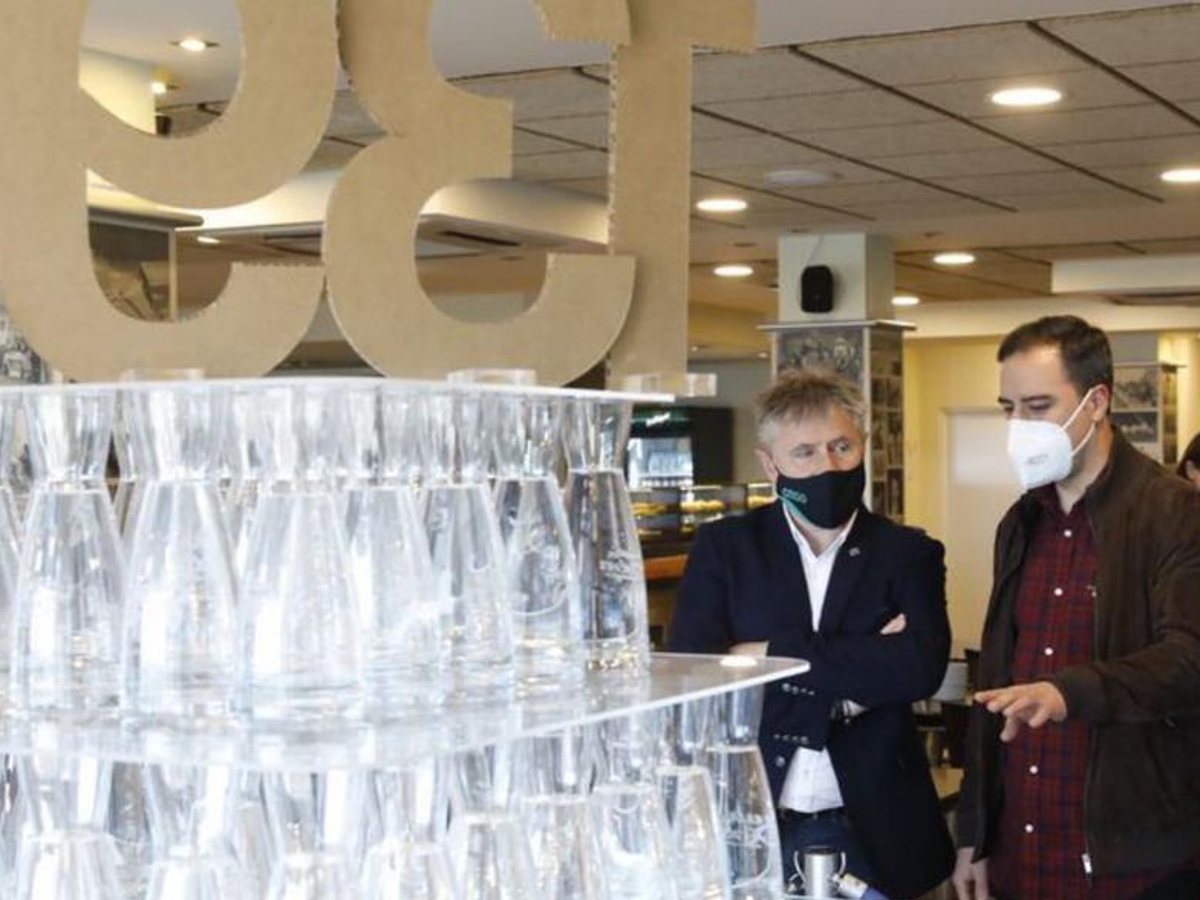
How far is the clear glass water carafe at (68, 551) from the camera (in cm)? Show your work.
Edges: (68, 386), (68, 714)
Physical size ~ 28.7 cm
Size in pixels = 714 - 386 = 328 px
Focal length ~ 1970 px
Distance = focal length * physical size / size in pixels = 1970 * 28.7 / 328 = 172.4 cm
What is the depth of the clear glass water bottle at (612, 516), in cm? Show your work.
Edges: (593, 396), (617, 670)
Physical size ~ 27.4 cm
Size in pixels = sqrt((617 - 593)**2 + (670 - 396)**2) = 275 px
Distance = focal length * physical size / size in pixels = 1970 * 27.4 / 275 = 196.3 cm
